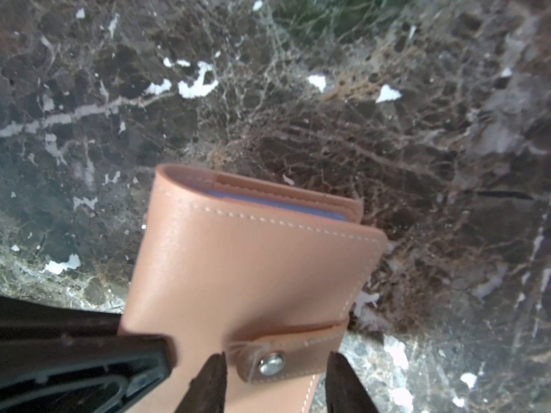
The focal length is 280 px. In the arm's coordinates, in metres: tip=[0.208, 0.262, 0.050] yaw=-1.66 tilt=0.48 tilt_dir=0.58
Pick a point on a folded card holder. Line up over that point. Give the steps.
Folded card holder: at (249, 261)
Going straight down, the gripper lands at: (274, 367)
Offset right in the picture ≈ -0.005 m
Offset up in the picture ≈ 0.036 m
Picture right, in the arm's axes = (cos(yaw), sin(yaw)) = (cos(-1.66), sin(-1.66)) = (-0.089, -0.996)
Picture up, in the arm's axes = (-sin(yaw), cos(yaw)) = (0.996, -0.089)
Move = offset right * picture right + offset up * picture up = -0.005 * (-0.089, -0.996) + 0.036 * (0.996, -0.089) = (0.036, 0.002) m
Goal = tip + move = (0.208, 0.262) + (0.036, 0.002) = (0.244, 0.264) m
Length of the move = sqrt(0.036^2 + 0.002^2) = 0.036 m
Already lined up (within 0.02 m)? 0.036 >= 0.02, so no
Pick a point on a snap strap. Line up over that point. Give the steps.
Snap strap: at (289, 360)
Going straight down, the gripper lands at: (274, 367)
Offset right in the picture ≈ 0.005 m
Offset up in the picture ≈ 0.003 m
Picture right, in the arm's axes = (cos(yaw), sin(yaw)) = (cos(-1.66), sin(-1.66)) = (-0.089, -0.996)
Picture up, in the arm's axes = (-sin(yaw), cos(yaw)) = (0.996, -0.089)
Move = offset right * picture right + offset up * picture up = 0.005 * (-0.089, -0.996) + 0.003 * (0.996, -0.089) = (0.003, -0.005) m
Goal = tip + move = (0.208, 0.262) + (0.003, -0.005) = (0.211, 0.257) m
Length of the move = sqrt(0.003^2 + (-0.005)^2) = 0.006 m
Already lined up (within 0.02 m)? 0.006 < 0.02, so yes
